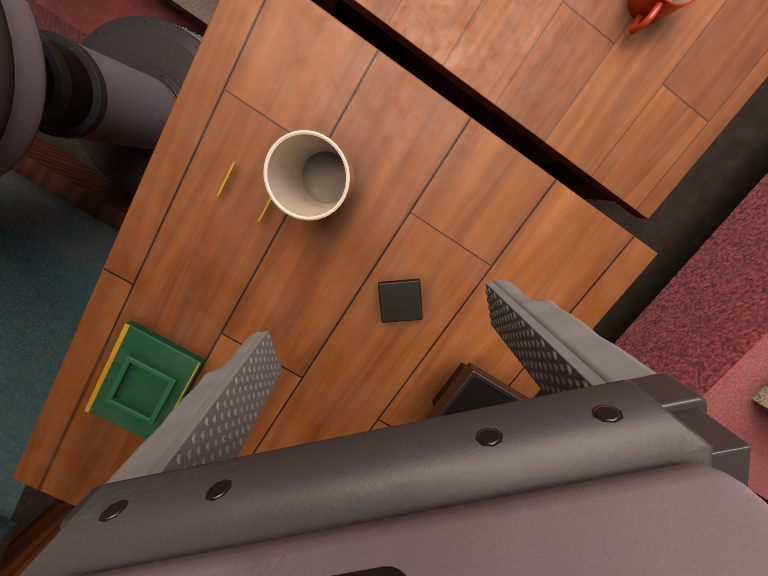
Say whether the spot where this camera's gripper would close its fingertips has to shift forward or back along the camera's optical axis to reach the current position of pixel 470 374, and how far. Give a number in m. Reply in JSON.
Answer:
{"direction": "forward", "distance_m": 0.198}

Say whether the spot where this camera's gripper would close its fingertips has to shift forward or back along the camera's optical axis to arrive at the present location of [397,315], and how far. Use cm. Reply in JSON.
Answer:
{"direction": "forward", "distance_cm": 26.4}

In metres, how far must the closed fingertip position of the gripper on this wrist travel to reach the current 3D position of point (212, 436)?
0.09

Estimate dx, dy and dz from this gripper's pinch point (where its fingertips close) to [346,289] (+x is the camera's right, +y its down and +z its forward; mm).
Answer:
(-45, -19, 266)

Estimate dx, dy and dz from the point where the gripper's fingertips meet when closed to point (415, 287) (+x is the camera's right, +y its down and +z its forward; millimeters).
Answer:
(40, -21, 254)

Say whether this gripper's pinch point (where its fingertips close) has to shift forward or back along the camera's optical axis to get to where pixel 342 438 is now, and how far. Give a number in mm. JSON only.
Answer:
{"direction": "back", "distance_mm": 112}

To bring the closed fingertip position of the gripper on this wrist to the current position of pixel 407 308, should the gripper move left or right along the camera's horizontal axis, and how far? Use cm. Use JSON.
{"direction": "right", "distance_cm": 3.1}

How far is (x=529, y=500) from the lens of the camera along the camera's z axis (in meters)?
0.05

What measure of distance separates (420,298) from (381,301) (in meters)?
0.05

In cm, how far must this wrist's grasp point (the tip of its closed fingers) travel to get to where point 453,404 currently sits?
24.8

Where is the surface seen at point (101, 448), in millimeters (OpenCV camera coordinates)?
(-405, 230, 519)

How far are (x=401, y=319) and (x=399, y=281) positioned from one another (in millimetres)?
49

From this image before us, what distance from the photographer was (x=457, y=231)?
0.43m

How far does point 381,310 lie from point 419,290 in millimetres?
53

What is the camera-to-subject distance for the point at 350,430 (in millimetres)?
508

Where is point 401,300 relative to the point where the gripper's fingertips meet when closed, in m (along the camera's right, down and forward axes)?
(0.023, -0.005, 0.259)

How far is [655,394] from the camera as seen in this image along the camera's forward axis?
0.08m

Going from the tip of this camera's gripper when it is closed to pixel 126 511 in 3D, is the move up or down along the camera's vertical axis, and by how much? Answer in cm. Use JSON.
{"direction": "down", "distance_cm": 2.1}

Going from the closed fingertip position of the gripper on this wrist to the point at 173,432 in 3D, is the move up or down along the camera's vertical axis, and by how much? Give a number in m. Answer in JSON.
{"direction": "down", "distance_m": 0.023}

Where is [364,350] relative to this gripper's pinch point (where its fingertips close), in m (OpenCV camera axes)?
(-0.024, 0.061, 0.289)
